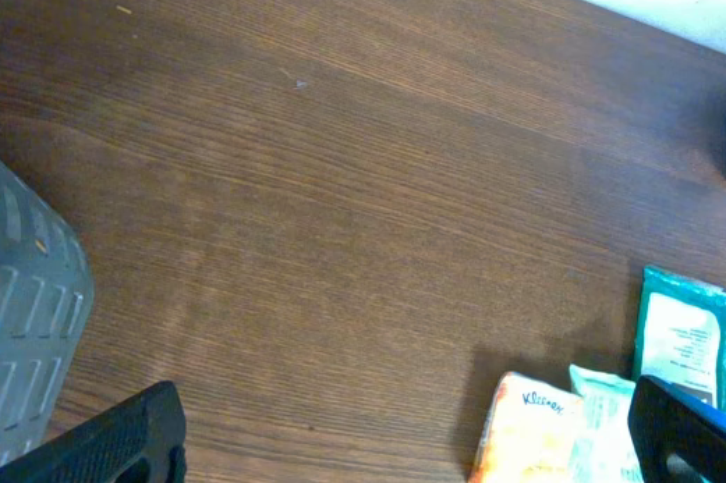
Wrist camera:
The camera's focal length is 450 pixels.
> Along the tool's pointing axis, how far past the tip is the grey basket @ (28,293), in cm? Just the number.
8.9
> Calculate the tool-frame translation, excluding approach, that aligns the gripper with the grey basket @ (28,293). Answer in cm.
15.9 left; 2.9 down
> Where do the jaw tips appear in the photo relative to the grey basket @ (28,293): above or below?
below
